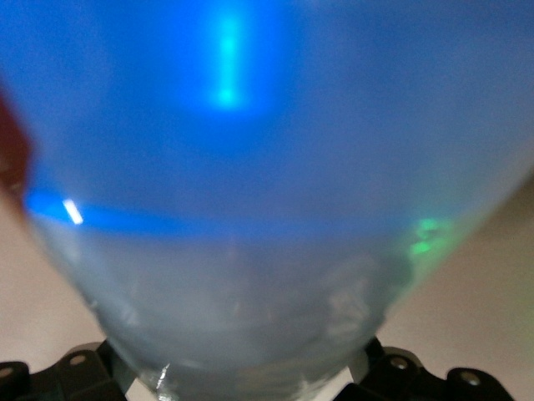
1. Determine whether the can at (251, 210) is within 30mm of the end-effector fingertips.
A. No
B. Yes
A
